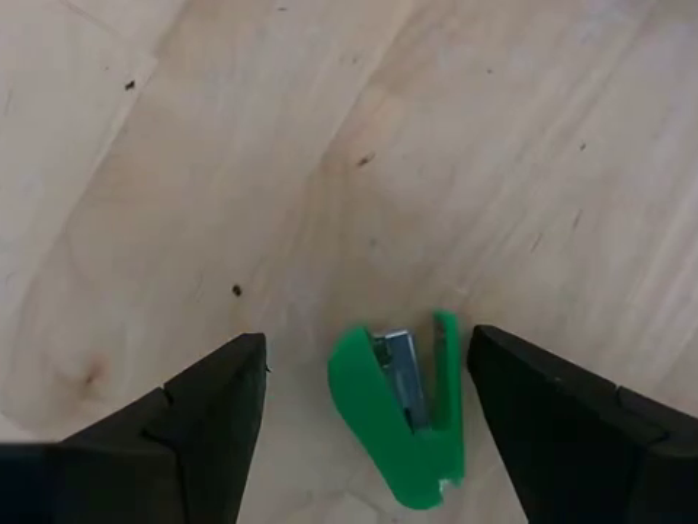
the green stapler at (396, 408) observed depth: 0.095 m
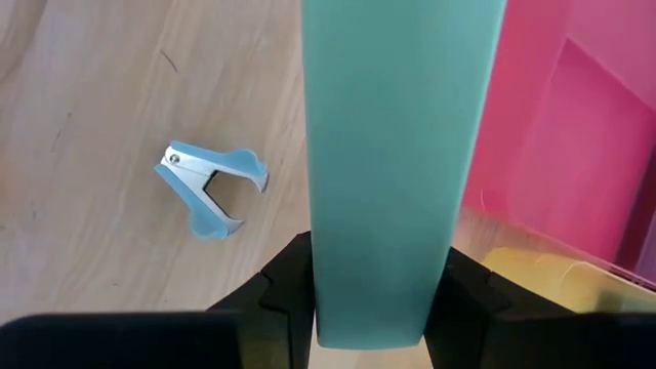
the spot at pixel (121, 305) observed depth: 0.179 m
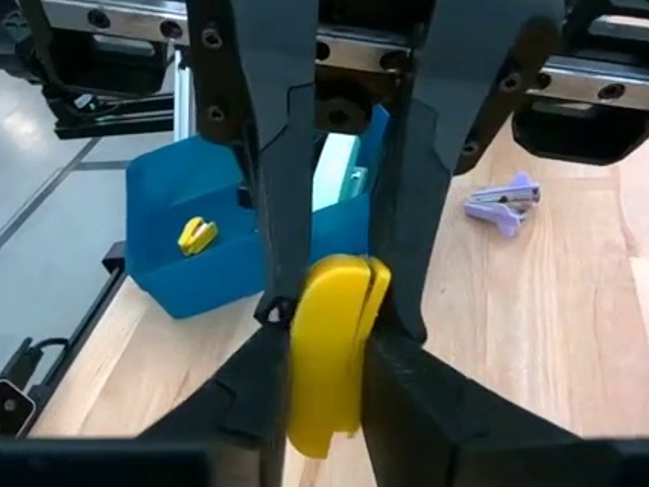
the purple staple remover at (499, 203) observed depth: 0.418 m
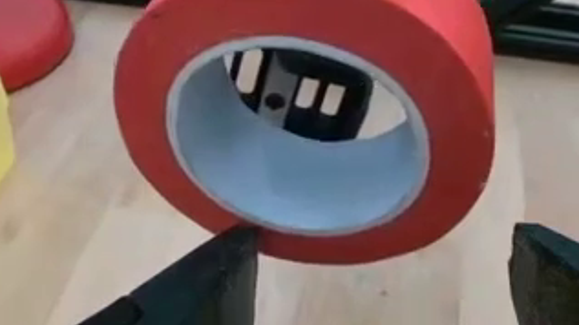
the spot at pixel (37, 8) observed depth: 0.525 m
